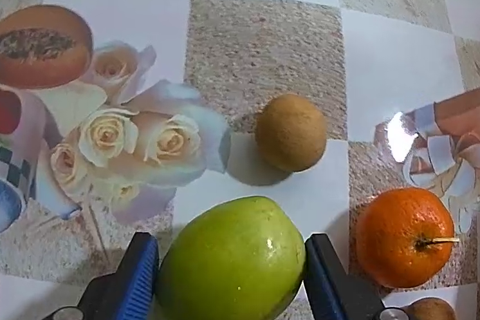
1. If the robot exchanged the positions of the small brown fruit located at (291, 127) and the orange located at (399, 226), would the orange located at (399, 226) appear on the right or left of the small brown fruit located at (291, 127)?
left
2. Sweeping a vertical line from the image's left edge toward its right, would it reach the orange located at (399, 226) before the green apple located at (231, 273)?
no
